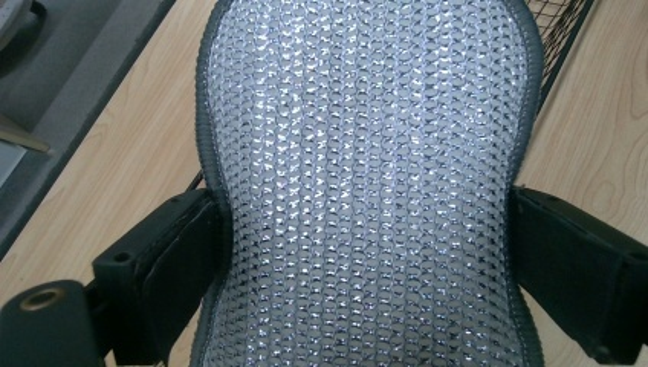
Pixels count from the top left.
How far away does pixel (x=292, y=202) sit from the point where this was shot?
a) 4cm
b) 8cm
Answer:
b)
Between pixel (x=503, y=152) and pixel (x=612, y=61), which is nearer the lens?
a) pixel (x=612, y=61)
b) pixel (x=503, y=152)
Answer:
b)
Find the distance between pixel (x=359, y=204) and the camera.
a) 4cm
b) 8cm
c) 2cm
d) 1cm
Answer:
b)
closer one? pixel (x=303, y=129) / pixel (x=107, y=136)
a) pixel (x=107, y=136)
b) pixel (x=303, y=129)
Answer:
b)
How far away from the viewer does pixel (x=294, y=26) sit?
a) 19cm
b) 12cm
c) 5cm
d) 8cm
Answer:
d)
